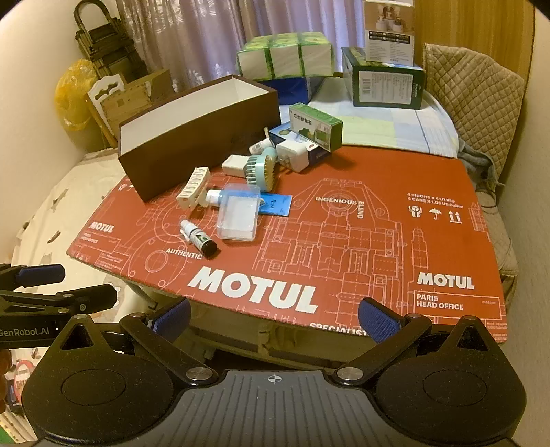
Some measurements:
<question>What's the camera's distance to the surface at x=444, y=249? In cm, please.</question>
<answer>31.5 cm.</answer>
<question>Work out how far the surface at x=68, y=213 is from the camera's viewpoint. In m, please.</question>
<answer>1.031 m.</answer>
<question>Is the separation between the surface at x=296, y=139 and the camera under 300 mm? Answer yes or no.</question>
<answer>No.</answer>
